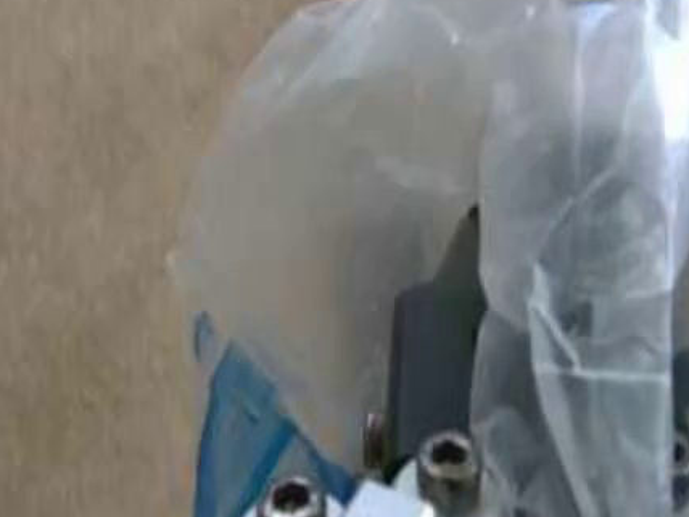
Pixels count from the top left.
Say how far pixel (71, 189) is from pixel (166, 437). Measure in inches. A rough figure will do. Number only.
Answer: 7
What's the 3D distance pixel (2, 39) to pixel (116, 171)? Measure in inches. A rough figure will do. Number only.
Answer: 5
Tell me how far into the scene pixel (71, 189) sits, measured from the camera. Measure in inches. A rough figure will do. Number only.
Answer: 25
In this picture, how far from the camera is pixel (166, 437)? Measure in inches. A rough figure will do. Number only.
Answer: 22
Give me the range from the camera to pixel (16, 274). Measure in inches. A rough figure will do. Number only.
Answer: 23
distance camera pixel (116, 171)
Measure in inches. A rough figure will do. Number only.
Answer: 25
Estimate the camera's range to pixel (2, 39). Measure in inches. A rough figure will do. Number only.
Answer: 26
